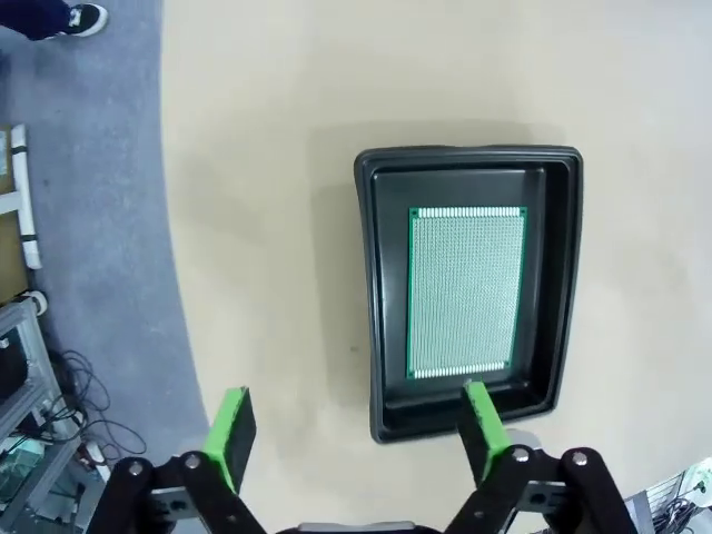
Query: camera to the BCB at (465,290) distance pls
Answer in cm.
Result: 25.8 cm.
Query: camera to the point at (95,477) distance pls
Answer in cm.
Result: 136.2 cm.
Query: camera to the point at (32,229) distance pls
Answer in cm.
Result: 101.7 cm.
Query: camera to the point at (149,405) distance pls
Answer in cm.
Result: 126.9 cm.
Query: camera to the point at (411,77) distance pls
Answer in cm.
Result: 21.6 cm.
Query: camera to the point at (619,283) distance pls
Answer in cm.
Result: 27.1 cm.
